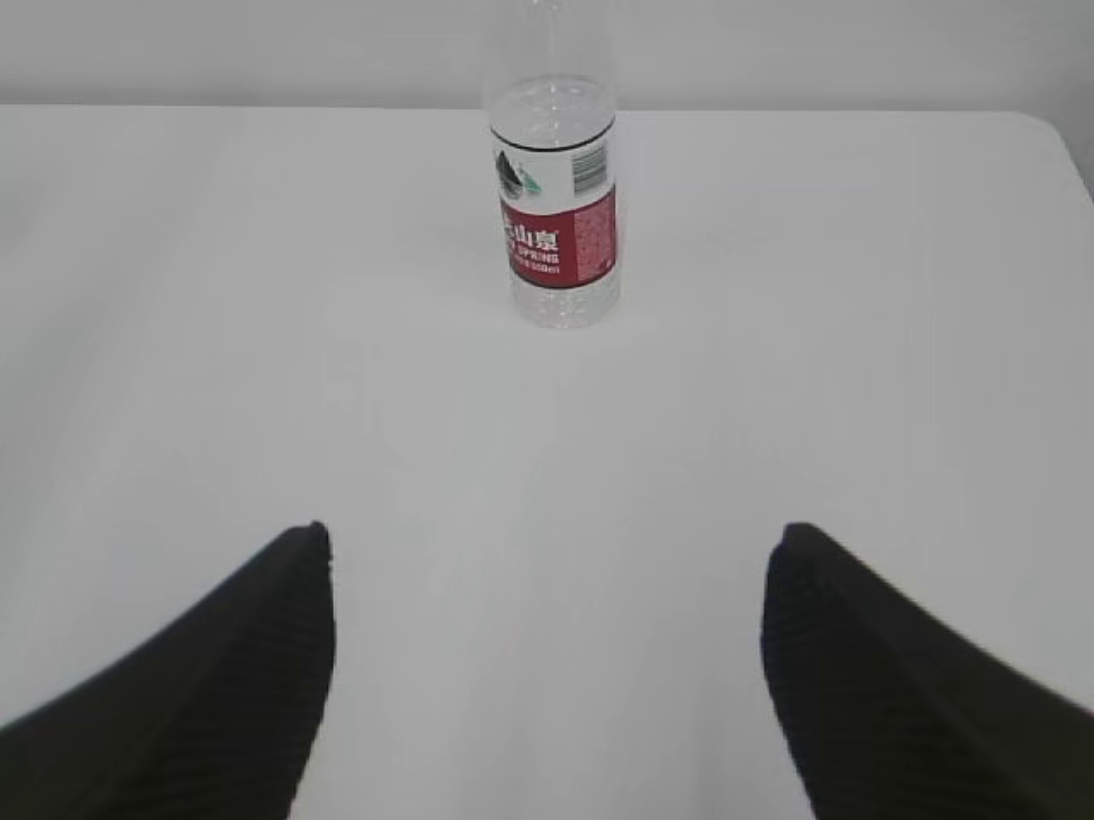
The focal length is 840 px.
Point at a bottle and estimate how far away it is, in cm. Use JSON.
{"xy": [549, 89], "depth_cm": 37.5}
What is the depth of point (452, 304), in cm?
50.4
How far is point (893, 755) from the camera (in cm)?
8.2
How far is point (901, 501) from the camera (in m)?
0.392
